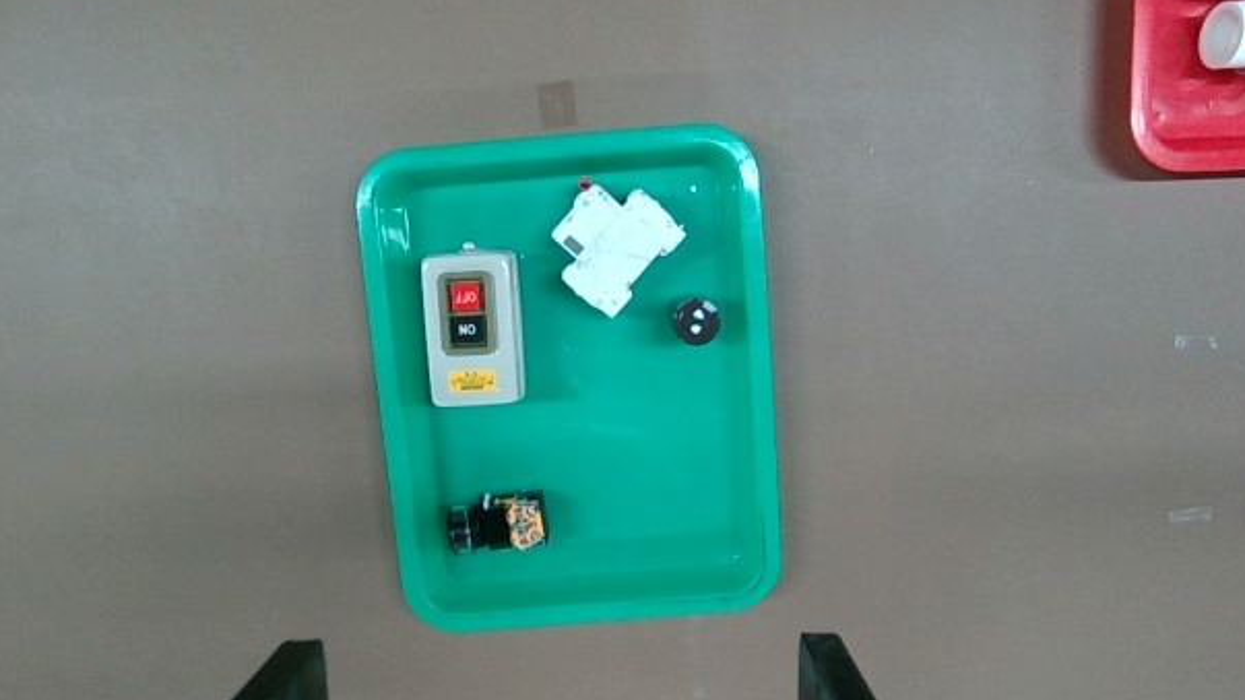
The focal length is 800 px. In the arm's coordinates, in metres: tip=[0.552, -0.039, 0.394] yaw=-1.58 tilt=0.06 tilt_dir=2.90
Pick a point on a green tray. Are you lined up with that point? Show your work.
Green tray: pixel (645, 432)
Where the gripper would land: (610, 356)
Offset right in the picture ≈ 0.024 m
Offset up in the picture ≈ -0.055 m
Picture right, in the arm's axes = (cos(yaw), sin(yaw)) = (cos(-1.58), sin(-1.58)) = (-0.009, -1.000)
Picture up, in the arm's axes = (-sin(yaw), cos(yaw)) = (1.000, -0.009)
Move = offset right × picture right + offset up × picture up = 0.024 × (-0.009, -1.000) + (-0.055) × (1.000, -0.009) = (-0.055, -0.024) m
Goal = tip + move = (0.552, -0.039) + (-0.055, -0.024) = (0.497, -0.063) m
Length of the move = √((-0.055)² + (-0.024)²) = 0.060 m
Lined up (within 0.02 m)? 0.060 ≥ 0.02, so no
